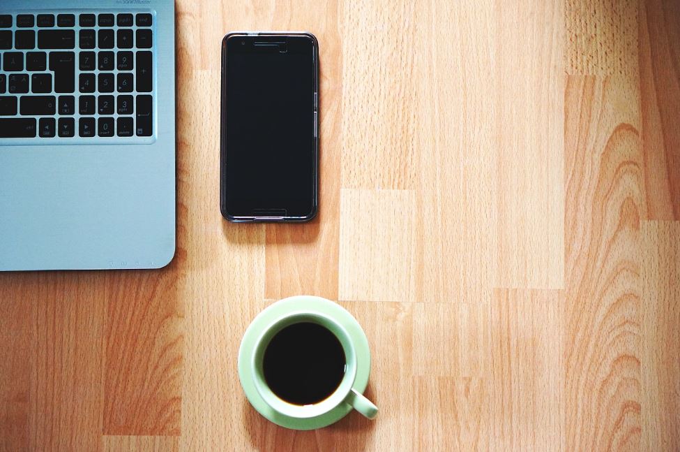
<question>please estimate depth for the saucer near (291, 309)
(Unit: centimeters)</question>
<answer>58.9 cm</answer>
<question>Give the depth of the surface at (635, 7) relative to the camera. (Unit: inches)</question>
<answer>24.5 in</answer>
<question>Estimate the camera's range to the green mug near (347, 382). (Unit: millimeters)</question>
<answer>550 mm</answer>
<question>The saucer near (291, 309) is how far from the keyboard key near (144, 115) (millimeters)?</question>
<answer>196 mm</answer>
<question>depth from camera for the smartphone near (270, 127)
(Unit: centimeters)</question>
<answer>60.2 cm</answer>
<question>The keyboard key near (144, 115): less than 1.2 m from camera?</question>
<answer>yes</answer>
